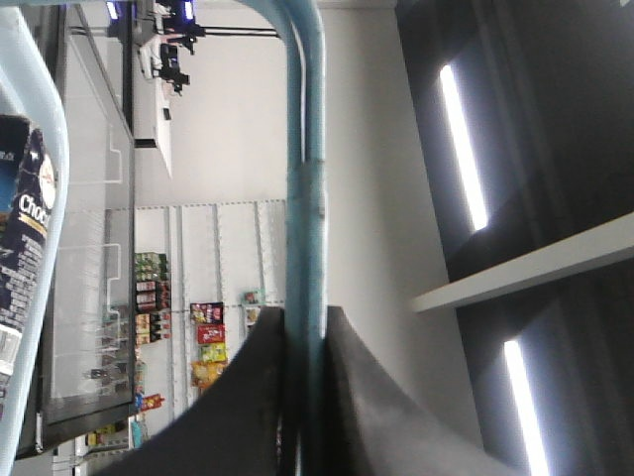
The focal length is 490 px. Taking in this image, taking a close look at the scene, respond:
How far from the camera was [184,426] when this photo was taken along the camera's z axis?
2.70 inches

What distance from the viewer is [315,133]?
10.7 cm

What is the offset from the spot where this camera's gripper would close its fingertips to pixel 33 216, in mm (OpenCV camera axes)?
(-129, -30, 114)

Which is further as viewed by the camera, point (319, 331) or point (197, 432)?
point (319, 331)

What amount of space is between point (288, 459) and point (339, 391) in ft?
0.06

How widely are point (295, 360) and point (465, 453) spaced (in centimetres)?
4.5

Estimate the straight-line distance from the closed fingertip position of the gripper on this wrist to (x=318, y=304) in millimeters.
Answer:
15

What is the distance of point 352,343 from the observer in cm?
9.7

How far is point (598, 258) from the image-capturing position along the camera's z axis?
7.568ft

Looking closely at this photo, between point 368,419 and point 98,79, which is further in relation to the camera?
point 98,79

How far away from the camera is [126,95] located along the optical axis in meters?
1.81

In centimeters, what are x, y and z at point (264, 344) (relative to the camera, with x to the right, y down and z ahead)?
(-0.8, 2.5, 9.5)

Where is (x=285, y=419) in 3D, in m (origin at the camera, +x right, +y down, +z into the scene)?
(-0.004, 0.041, 0.100)

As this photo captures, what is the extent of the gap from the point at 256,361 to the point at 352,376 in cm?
1.7

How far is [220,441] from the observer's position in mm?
65

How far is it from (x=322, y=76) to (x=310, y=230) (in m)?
0.04

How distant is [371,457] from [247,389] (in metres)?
0.02

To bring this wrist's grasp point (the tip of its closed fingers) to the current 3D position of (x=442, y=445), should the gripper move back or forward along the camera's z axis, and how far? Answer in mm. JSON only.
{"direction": "back", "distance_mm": 54}

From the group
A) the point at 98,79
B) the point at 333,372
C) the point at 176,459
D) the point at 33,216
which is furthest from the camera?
the point at 98,79

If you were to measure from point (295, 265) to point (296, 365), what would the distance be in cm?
2.1

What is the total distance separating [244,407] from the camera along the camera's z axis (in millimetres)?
74

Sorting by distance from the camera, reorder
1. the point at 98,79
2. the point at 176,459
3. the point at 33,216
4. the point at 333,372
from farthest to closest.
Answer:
1. the point at 98,79
2. the point at 33,216
3. the point at 333,372
4. the point at 176,459

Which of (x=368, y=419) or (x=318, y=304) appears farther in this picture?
(x=318, y=304)

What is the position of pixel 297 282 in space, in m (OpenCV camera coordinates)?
(-0.002, 0.014, 0.106)

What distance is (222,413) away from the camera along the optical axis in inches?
2.86

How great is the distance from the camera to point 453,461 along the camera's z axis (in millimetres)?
62
